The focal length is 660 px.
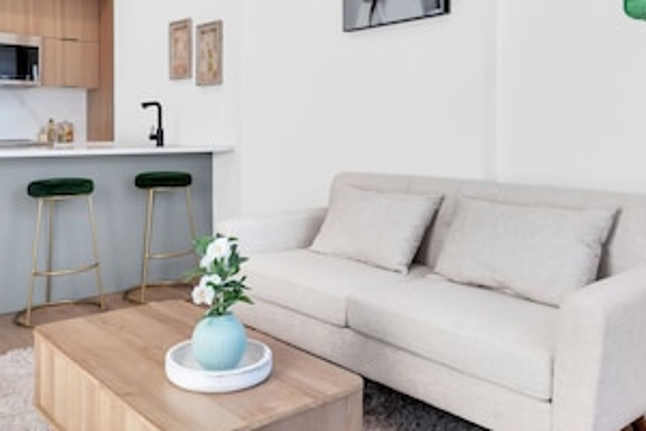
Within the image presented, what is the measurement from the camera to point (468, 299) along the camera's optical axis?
7.63ft

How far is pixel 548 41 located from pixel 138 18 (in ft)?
12.2

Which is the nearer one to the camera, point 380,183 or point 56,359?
point 56,359

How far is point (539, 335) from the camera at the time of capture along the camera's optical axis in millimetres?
1980

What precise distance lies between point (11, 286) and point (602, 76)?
321 cm

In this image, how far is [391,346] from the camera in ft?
7.50

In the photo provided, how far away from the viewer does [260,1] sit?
391 centimetres

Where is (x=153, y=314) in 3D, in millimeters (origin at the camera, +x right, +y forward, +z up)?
(-583, 2253, -328)

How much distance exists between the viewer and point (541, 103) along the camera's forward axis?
8.98 feet

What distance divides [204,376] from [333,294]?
2.93 ft

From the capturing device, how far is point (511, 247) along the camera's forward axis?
243 cm

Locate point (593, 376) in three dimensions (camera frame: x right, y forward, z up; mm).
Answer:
(677, 1789, -395)

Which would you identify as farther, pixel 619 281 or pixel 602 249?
pixel 602 249

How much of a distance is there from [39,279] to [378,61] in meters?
2.33

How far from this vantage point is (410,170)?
318cm

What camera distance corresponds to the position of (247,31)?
13.1ft

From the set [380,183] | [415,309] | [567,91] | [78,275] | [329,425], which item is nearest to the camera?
[329,425]

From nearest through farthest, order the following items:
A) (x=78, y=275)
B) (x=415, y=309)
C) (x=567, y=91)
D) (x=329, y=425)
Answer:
1. (x=329, y=425)
2. (x=415, y=309)
3. (x=567, y=91)
4. (x=78, y=275)

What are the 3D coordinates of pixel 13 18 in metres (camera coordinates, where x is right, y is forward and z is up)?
(-2.67, 5.29, 1.70)

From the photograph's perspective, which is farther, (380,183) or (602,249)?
(380,183)

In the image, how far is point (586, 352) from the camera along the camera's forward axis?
1788 mm

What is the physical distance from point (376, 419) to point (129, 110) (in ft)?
12.6

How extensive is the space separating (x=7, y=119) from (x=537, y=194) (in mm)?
4838
